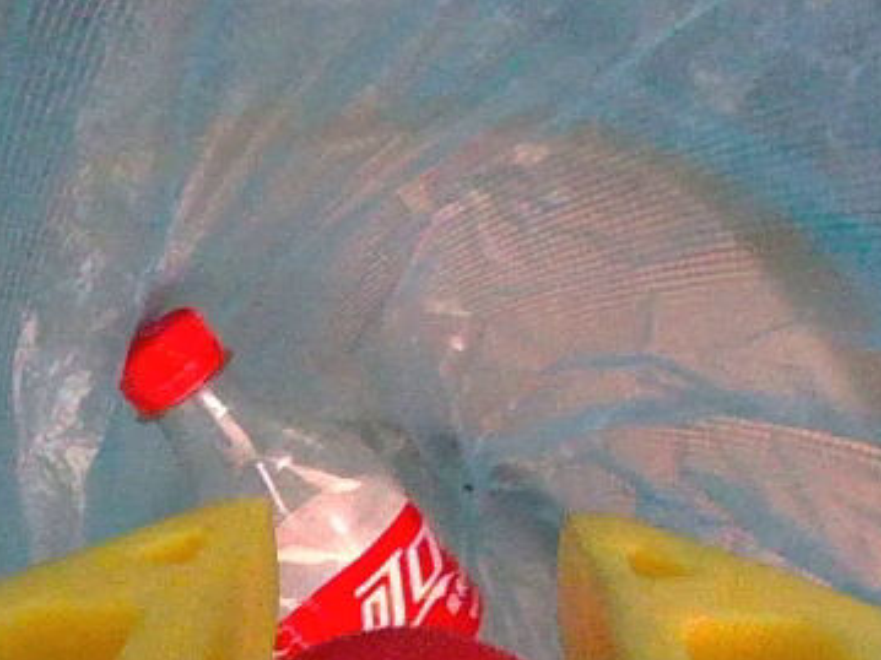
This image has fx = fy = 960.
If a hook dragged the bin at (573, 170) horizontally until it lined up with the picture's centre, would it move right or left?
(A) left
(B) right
A
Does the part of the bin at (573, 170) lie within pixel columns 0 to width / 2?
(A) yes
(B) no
B
